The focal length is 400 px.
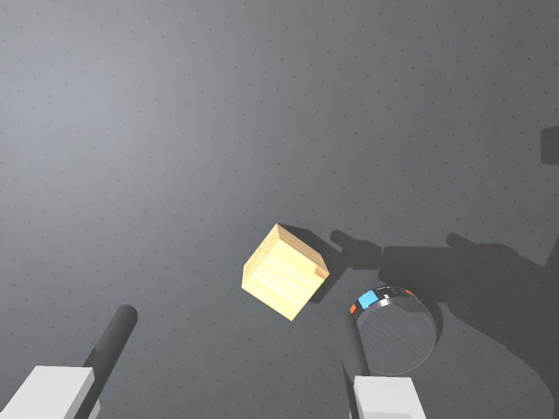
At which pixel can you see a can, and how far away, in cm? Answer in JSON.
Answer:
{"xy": [394, 330], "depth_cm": 38.8}

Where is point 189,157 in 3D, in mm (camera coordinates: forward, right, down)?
(377, -85, -49)

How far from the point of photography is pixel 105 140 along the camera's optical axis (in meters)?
0.369

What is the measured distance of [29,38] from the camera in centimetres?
34.7

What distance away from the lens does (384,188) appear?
0.393 m

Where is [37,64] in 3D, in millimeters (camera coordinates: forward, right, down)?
(352, -213, -128)

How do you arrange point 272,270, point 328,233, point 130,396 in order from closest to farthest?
point 272,270
point 328,233
point 130,396

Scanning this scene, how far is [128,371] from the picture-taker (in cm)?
42.2

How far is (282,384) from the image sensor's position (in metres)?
0.435

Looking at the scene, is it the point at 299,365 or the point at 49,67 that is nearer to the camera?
the point at 49,67

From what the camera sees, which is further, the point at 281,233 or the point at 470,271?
the point at 470,271

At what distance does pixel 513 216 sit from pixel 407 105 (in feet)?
0.525

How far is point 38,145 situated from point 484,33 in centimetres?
42.3

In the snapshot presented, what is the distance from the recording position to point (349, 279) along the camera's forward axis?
0.412m

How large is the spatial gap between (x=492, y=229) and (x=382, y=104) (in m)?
0.173

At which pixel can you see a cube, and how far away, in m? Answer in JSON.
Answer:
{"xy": [284, 272], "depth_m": 0.348}

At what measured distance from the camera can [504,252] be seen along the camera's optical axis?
0.415 metres

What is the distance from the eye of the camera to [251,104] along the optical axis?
1.211 feet

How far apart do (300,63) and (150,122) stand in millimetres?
149
